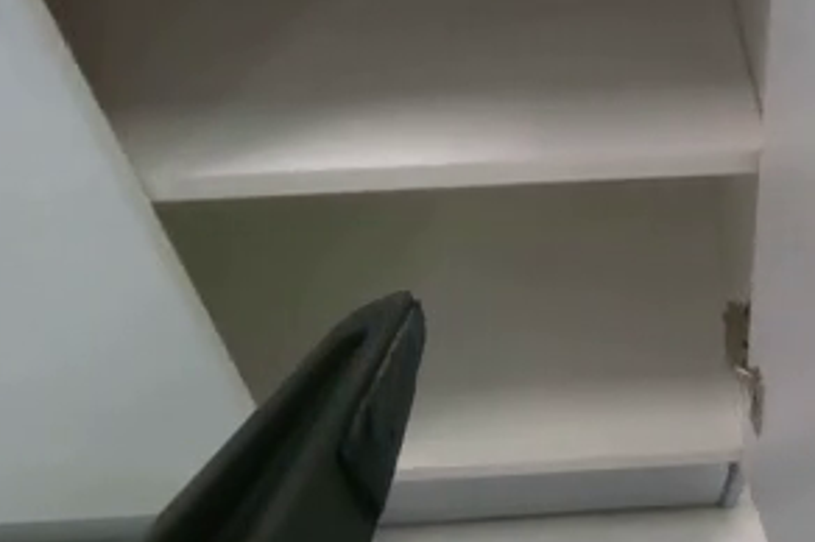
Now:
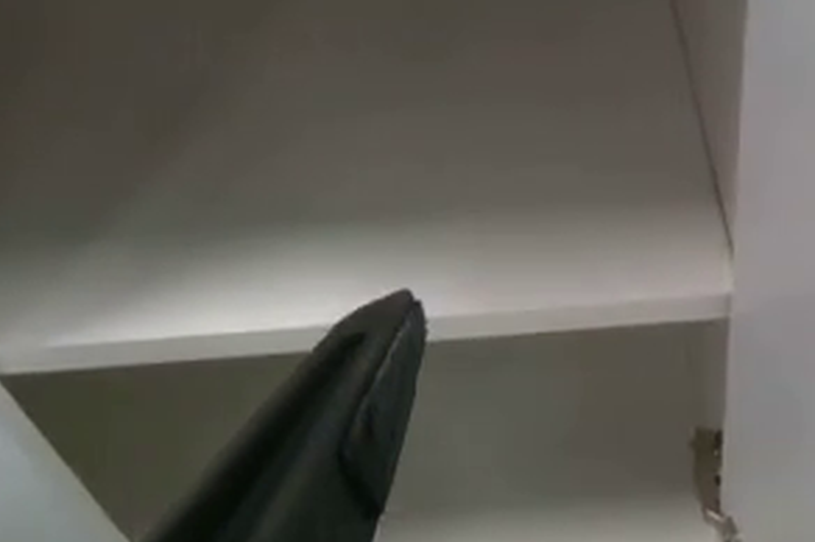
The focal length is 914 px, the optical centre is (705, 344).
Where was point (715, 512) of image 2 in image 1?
[743, 368]
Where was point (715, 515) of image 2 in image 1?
[743, 370]
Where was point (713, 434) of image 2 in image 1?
[742, 307]
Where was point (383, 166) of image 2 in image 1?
[466, 52]
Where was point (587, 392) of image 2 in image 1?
[628, 288]
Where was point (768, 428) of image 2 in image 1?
[789, 255]
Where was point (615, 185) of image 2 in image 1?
[662, 69]
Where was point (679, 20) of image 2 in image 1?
out of view
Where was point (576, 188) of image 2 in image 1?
[629, 70]
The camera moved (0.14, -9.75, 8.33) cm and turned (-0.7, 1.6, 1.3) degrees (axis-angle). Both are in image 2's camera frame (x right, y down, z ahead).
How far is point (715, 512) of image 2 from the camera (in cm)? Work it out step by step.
Same point in image 1: (743, 368)
Lens distortion: small
Corrected for the turn = (743, 368) rotated by (0.7, -1.6, -1.3) degrees = (718, 356)
Shift in y = 356 − 512 = -156 px
Pixels from centre = 356 − 344 = 12 px
Depth = (focal length × move down − pixels from centre × move ahead) ÷ shift = (914 × (-9.75) − 12 × 8.33) ÷ (-156) = (-8911.5 − 99.96) ÷ (-156) = -9011.46 ÷ (-156) = 57.8 cm
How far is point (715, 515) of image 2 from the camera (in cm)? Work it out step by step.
Same point in image 1: (743, 370)
Lens distortion: small
Corrected for the turn = (743, 370) rotated by (0.7, -1.6, -1.3) degrees = (718, 358)
Shift in y = 358 − 515 = -157 px
Pixels from centre = 358 − 344 = 14 px
Depth = (focal length × move down − pixels from centre × move ahead) ÷ shift = (914 × (-9.75) − 14 × 8.33) ÷ (-157) = (-8911.5 − 116.62) ÷ (-157) = -9028.12 ÷ (-157) = 57.5 cm
